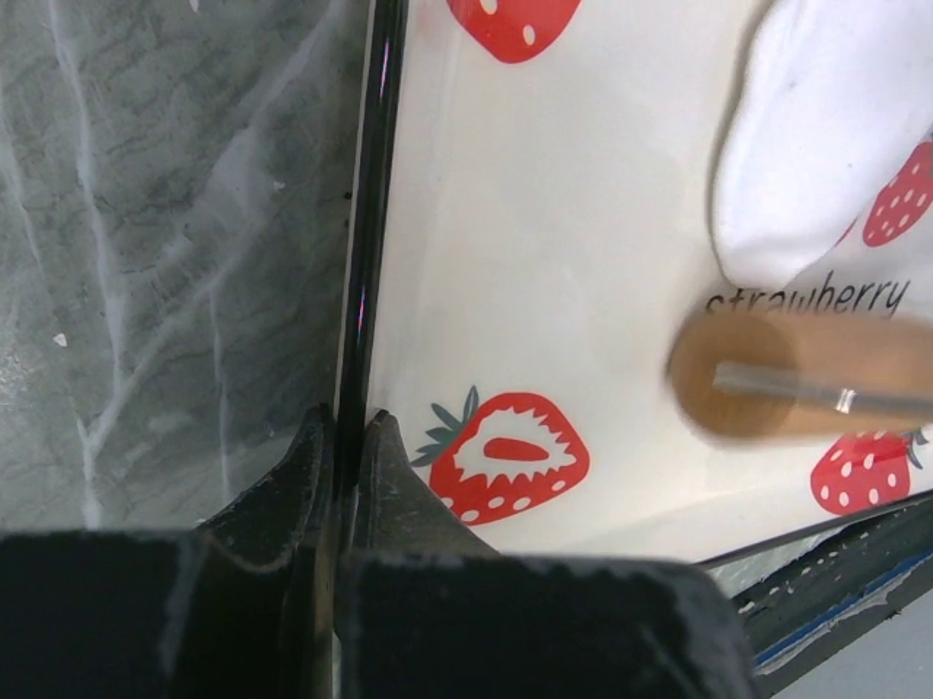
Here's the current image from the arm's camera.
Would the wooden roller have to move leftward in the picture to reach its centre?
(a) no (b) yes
b
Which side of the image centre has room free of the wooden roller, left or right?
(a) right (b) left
b
